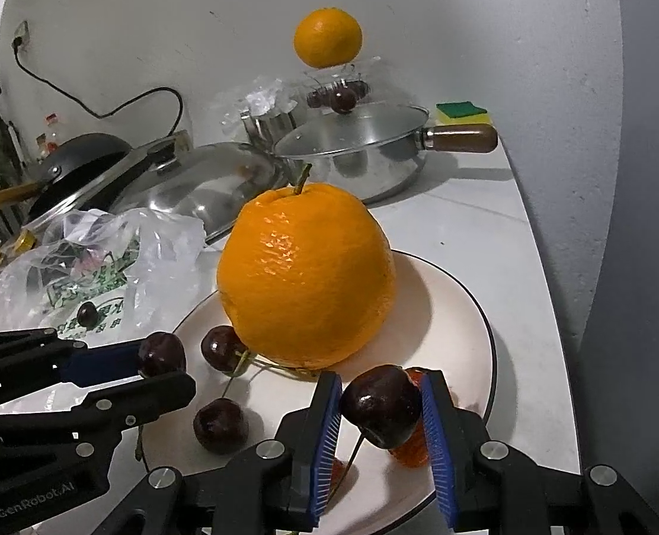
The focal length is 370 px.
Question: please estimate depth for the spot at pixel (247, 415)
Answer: Estimated at 184 mm.

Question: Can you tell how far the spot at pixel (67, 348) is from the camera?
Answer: Depth: 148 mm.

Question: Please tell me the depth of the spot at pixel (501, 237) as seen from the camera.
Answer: 264 mm from the camera.

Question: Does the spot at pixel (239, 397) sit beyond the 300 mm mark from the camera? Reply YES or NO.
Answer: NO

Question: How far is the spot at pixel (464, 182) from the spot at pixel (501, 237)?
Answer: Estimated: 112 mm.

